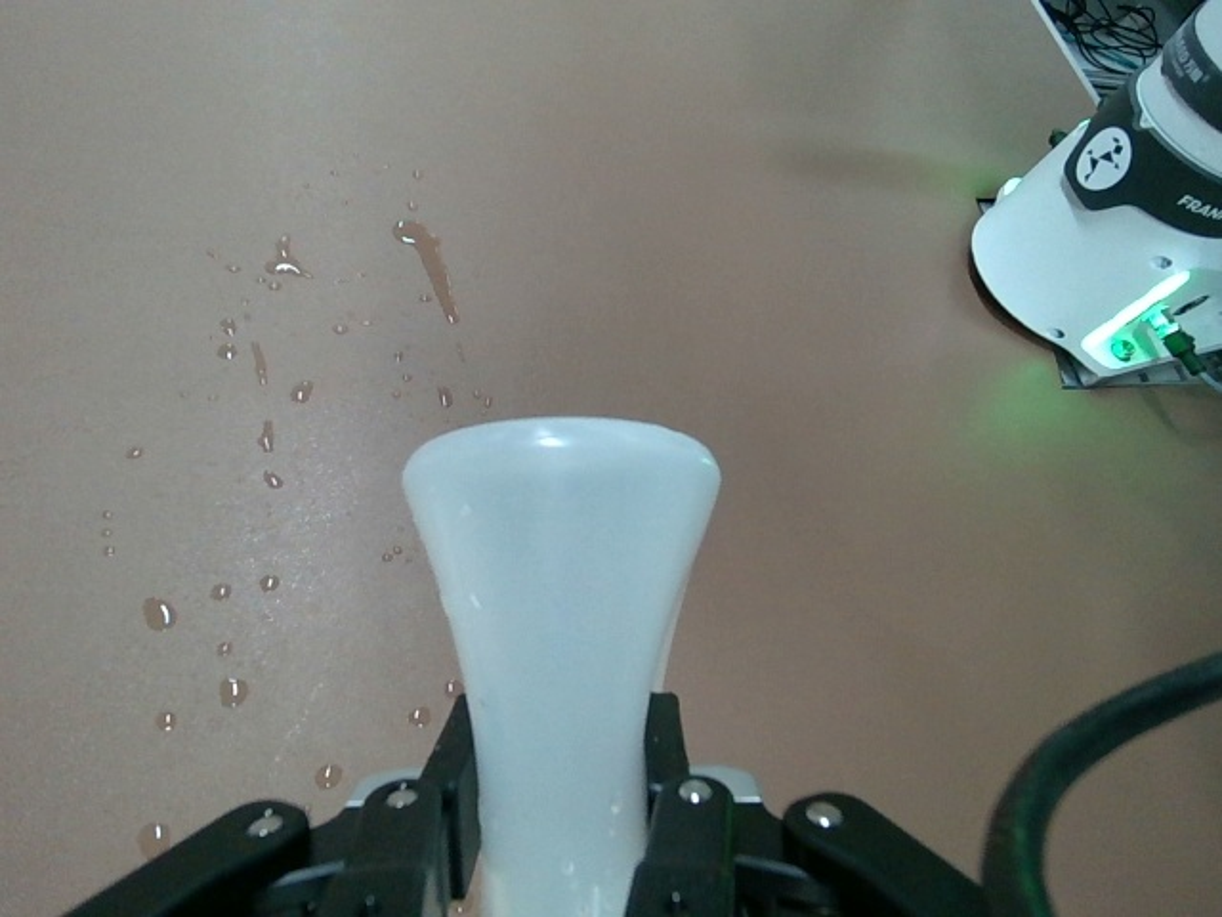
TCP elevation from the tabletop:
20.3cm
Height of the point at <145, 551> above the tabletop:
0.0cm
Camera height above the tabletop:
37.4cm
